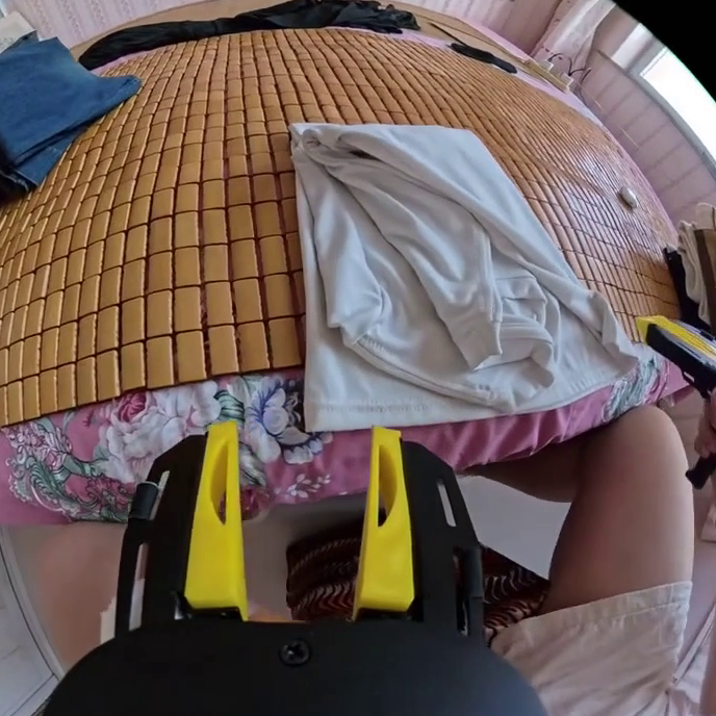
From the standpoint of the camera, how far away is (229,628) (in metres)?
0.04

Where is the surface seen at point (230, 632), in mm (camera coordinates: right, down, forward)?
(-23, 51, 35)

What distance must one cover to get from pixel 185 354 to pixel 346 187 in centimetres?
25.3

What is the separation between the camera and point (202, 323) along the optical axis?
0.26 m

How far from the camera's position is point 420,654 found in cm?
3.7

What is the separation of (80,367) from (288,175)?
319 millimetres

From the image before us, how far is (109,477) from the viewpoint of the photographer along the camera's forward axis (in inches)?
7.88

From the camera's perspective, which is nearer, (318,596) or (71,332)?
(71,332)

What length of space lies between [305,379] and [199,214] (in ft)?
0.75

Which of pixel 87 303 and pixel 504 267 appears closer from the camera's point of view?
pixel 87 303

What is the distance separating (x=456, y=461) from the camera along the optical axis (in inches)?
11.92

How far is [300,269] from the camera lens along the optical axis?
29.1 cm

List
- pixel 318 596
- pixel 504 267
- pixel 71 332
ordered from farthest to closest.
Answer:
1. pixel 318 596
2. pixel 504 267
3. pixel 71 332

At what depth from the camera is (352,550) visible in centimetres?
55.0

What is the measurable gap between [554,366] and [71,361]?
52.2 cm

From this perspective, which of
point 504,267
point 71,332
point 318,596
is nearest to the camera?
point 71,332

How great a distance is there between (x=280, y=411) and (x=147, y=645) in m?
0.23

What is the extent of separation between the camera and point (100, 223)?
259 mm

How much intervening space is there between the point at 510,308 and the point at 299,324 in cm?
22.1

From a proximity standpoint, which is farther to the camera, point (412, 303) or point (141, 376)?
point (412, 303)

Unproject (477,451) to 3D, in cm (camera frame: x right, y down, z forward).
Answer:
(13.7, 9.8, 30.9)

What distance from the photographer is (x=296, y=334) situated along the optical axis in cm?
27.0

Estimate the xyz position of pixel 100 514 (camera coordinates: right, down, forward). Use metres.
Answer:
(-0.278, 0.157, 0.204)
